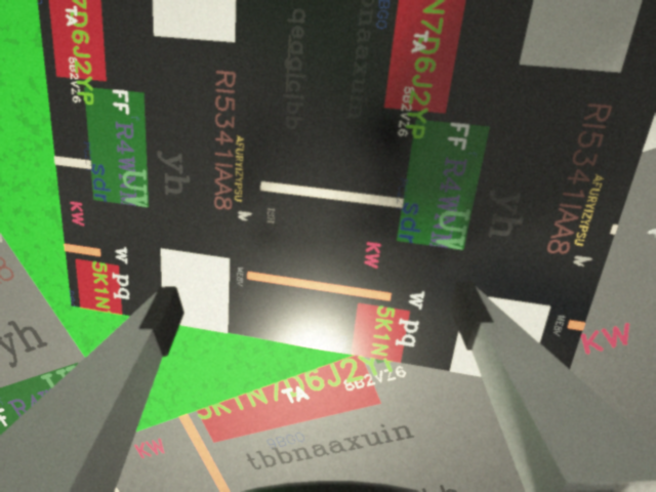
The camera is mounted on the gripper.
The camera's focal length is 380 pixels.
**Question:** Is the book at <347, 162> set back farther from the camera than the spot at pixel <354, 456>? Write 1 for yes and 0 for no.
**Answer:** 0

**Question:** quick q: the spot at pixel <532, 128> under 0.25 meters from the cam? Write 1 for yes and 0 for no.
**Answer:** 1

**Question:** ok so the spot at pixel <64, 300> and the spot at pixel <540, 331>, which one is further away from the camera in this shot
**Answer:** spot at pixel <64, 300>

**Question:** Estimate how far from the lens the spot at pixel <310, 109> is. Use metres. Digits only.
**Answer:** 0.143

**Question:** At what distance from the camera does the spot at pixel <210, 288> appear, in metres? Digits only.
**Answer:** 0.172

**Question:** Tell me how far into the scene the spot at pixel <221, 200> sits, measured from the camera. Use metres. Digits only.
**Answer:** 0.159

**Question:** Checking: how far is the book at <347, 162> from the spot at pixel <532, 128>, in metres? Digits only.
**Answer:** 0.067

**Question:** If you stretched a string from the spot at pixel <310, 109> straight to the spot at pixel <540, 331>, how long would it be, in metres? Digits only.
**Answer:** 0.128

